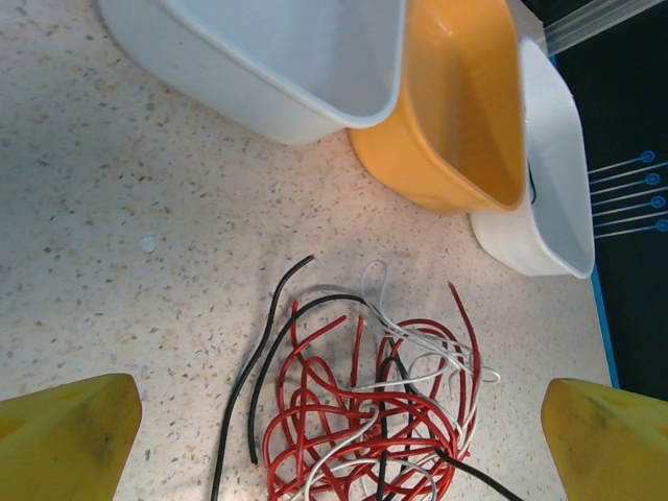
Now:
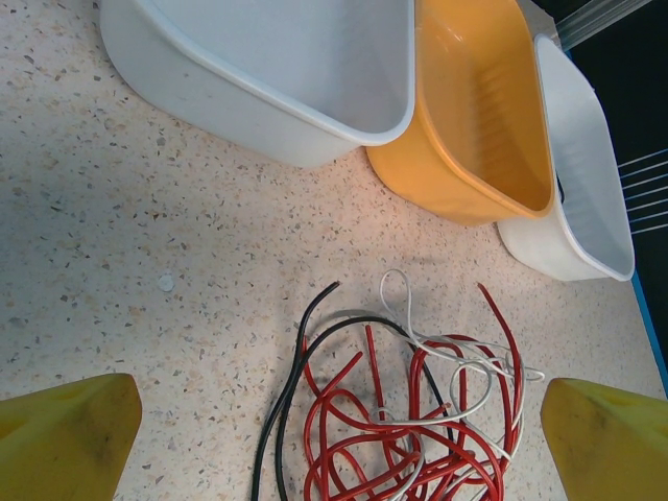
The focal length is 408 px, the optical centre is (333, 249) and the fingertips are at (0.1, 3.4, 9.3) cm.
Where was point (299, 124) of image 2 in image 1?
[286, 101]
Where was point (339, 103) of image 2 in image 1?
[327, 85]
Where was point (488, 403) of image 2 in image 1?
[447, 384]
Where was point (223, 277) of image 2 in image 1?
[204, 243]
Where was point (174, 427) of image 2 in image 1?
[149, 380]
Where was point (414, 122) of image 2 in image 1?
[397, 110]
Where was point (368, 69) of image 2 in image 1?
[358, 54]
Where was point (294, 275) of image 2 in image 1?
[272, 247]
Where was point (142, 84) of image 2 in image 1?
[136, 47]
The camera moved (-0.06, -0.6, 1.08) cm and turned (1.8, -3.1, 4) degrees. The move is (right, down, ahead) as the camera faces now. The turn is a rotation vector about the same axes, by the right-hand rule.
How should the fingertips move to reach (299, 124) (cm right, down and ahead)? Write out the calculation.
Match in image 1: (286, 101)
Lens distortion: small
Corrected for the turn = (286, 101) rotated by (-1.8, 3.1, -4) degrees = (299, 119)
Shift in y = 119 - 124 = -5 px, too small to triangulate
Depth ~ 18.7 cm
Right of the camera = (x - centre x) * depth / focal length = (299 - 333) * 18.7 / 408 = -1.6 cm
Down from the camera = (y - centre y) * depth / focal length = (124 - 249) * 18.7 / 408 = -5.7 cm
Offset = (right, down, depth) - fingertips = (-1.6, -5.7, 18.7) - (0.1, 3.4, 9.3) = (-1.7, -9.1, 9.4) cm
Between the fingers? no
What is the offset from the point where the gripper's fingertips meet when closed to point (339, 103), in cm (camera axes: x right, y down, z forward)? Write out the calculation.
Match in image 1: (327, 85)
Lens distortion: small
Corrected for the turn = (327, 85) rotated by (-1.8, 3.1, -4) degrees = (338, 100)
Shift in y = 100 - 103 = -3 px, too small to triangulate
Depth ~ 27.5 cm
Right of the camera = (x - centre x) * depth / focal length = (339 - 333) * 27.5 / 408 = 0.4 cm
Down from the camera = (y - centre y) * depth / focal length = (103 - 249) * 27.5 / 408 = -9.8 cm
Offset = (right, down, depth) - fingertips = (0.4, -9.8, 27.5) - (0.1, 3.4, 9.3) = (0.3, -13.2, 18.2) cm
Between the fingers? no
